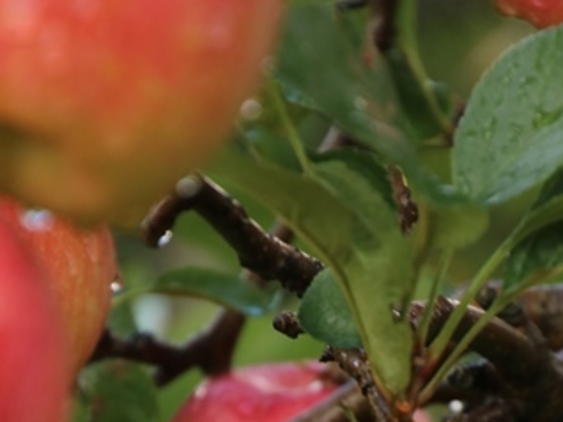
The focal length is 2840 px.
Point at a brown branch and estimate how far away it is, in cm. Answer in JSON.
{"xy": [236, 234], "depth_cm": 59.8}
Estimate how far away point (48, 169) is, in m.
0.470
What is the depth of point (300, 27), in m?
0.510
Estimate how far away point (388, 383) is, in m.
0.593
